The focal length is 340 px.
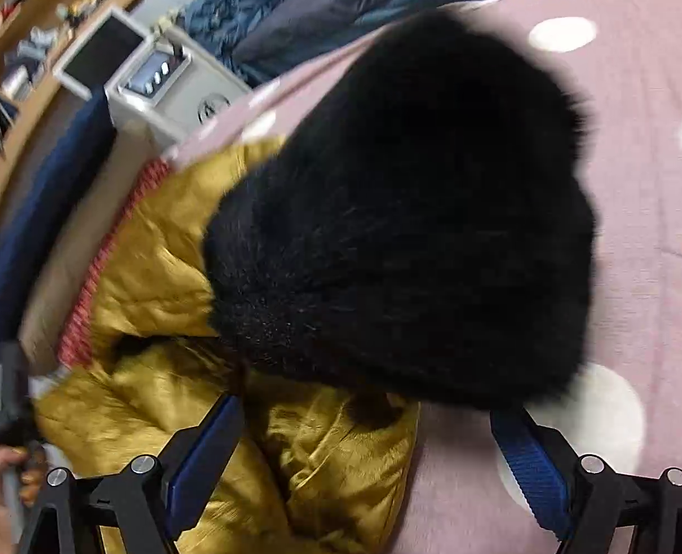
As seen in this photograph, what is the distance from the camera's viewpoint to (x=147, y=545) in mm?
41

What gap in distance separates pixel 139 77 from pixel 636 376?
4.776ft

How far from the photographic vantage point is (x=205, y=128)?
0.784 m

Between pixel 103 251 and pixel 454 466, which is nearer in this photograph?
pixel 454 466

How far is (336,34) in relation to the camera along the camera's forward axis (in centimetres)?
94.5

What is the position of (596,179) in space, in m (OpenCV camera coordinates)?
(0.128, -0.052, 0.132)

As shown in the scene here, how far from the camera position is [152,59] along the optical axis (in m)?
0.950

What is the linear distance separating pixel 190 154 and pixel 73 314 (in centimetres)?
46.8

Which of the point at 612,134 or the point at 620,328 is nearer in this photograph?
the point at 620,328

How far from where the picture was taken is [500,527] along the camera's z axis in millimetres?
101

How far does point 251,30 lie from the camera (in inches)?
52.29

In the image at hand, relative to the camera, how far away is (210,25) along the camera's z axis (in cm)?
124.0

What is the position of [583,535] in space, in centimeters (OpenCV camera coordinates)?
(4.5, 4.8, 3.7)

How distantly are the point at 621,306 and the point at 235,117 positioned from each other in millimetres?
697

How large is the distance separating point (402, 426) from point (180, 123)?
1.308 metres

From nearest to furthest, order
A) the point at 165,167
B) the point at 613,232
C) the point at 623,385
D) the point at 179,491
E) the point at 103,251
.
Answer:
the point at 179,491 < the point at 623,385 < the point at 613,232 < the point at 103,251 < the point at 165,167

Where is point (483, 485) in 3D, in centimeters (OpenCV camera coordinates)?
(5.9, 8.7, 11.4)

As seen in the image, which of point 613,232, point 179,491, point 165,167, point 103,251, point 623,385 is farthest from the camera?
point 165,167

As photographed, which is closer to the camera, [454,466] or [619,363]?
[619,363]

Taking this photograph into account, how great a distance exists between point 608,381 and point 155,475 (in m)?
0.162

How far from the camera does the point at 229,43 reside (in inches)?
52.50

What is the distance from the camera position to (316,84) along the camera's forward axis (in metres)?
0.401

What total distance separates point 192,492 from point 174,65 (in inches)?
54.42
